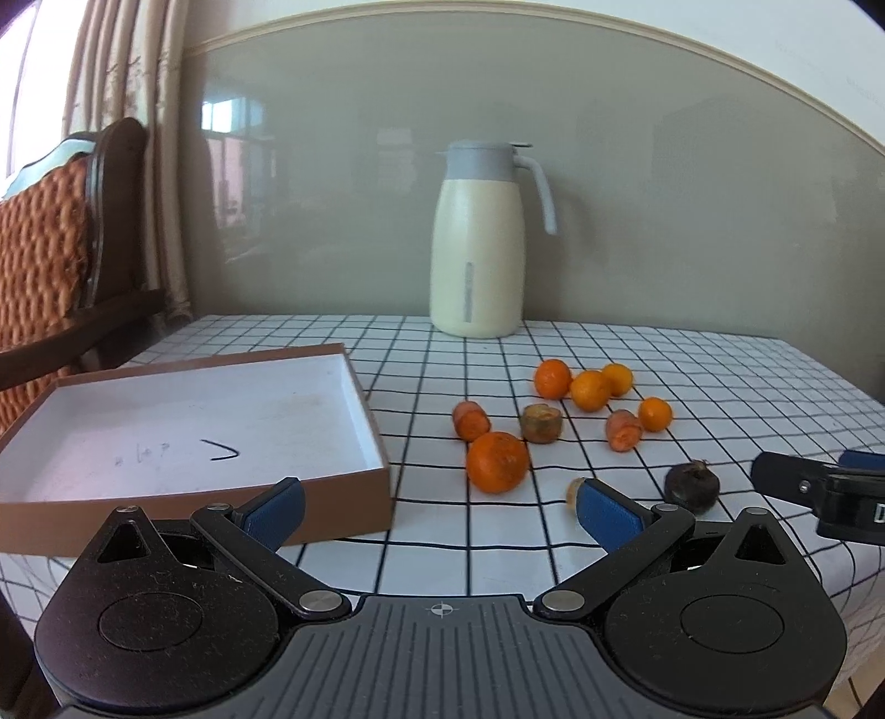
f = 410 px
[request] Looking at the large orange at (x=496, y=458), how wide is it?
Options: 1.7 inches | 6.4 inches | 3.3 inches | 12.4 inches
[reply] 1.7 inches
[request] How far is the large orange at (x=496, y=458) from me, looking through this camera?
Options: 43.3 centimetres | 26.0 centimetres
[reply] 26.0 centimetres
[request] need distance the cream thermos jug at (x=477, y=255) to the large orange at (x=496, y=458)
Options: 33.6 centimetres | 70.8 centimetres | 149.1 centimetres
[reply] 33.6 centimetres
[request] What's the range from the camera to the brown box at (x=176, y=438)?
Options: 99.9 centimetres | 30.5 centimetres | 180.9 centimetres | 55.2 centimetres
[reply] 30.5 centimetres
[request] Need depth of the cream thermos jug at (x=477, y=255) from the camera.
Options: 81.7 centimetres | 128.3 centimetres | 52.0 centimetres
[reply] 52.0 centimetres
